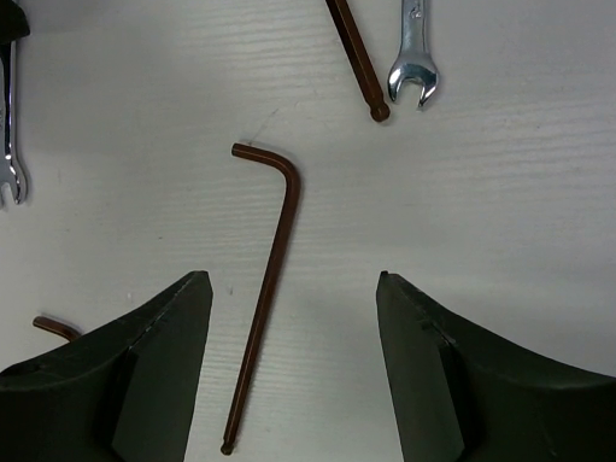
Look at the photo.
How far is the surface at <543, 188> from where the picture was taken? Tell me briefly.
I'd say 18.9 cm.
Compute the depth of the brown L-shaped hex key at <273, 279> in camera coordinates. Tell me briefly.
I'd say 21.1 cm.
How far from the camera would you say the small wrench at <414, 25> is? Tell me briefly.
About 19.0 cm from the camera.
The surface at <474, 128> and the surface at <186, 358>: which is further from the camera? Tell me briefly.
Looks like the surface at <474, 128>.
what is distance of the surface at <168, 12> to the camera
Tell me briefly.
21.0 cm.
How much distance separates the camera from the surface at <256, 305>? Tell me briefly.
Roughly 21.8 cm from the viewpoint.
